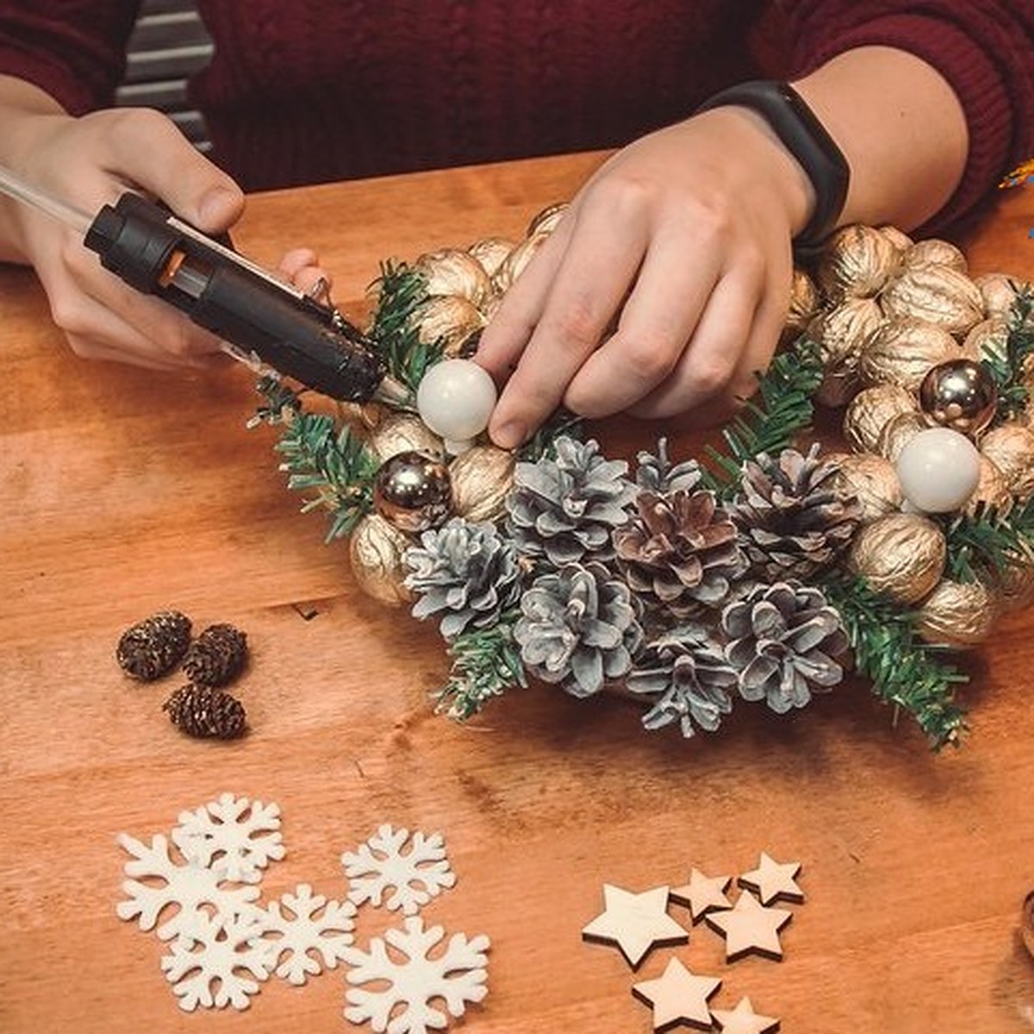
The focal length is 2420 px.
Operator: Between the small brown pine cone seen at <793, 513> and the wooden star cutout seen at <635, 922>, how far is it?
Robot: 13.7 cm
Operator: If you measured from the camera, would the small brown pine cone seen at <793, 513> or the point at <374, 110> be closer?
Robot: the small brown pine cone seen at <793, 513>
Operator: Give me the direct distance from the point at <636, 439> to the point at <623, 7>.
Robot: 25.0 cm
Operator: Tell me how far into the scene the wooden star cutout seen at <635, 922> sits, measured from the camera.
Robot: 73.2 cm
